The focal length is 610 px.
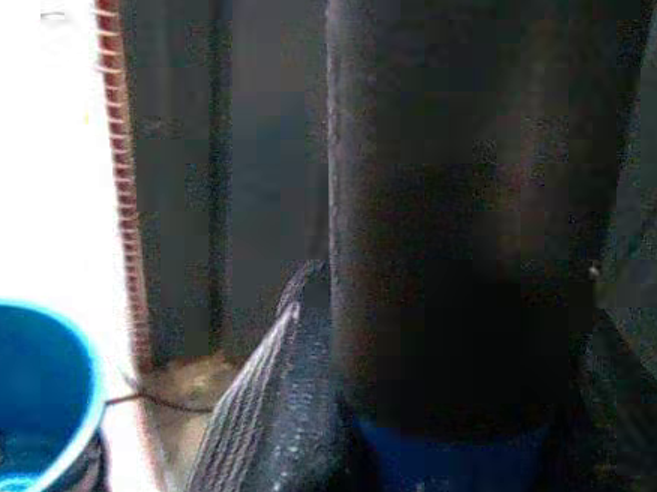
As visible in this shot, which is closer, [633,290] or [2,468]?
[633,290]

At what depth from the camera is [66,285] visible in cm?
100.9

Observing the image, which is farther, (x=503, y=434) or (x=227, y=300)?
(x=227, y=300)

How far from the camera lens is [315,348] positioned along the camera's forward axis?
68mm

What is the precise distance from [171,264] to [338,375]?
0.749m

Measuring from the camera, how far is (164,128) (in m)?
0.631

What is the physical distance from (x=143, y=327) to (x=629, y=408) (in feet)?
2.830

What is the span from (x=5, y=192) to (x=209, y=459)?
4.020 ft

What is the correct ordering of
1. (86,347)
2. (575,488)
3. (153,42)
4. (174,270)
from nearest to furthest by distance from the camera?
(575,488)
(153,42)
(86,347)
(174,270)

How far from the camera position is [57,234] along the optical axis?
3.559 ft

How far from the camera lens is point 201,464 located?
6.5 centimetres

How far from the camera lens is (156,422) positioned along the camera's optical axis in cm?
87.9

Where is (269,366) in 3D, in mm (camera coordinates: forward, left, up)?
(68, 6, -13)

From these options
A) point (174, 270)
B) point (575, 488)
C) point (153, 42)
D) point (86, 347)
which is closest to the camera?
point (575, 488)

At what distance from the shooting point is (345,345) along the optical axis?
62 millimetres

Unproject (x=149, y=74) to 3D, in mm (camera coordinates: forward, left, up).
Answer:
(581, 168, 162)

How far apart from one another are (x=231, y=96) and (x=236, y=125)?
3.3 centimetres

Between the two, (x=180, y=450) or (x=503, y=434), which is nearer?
(x=503, y=434)

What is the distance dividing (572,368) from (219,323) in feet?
2.818

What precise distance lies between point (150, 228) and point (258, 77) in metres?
0.253

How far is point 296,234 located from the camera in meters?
0.703

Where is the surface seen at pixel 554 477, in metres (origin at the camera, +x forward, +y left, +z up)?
(0.060, -0.023, -0.023)

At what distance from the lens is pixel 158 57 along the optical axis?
0.572m
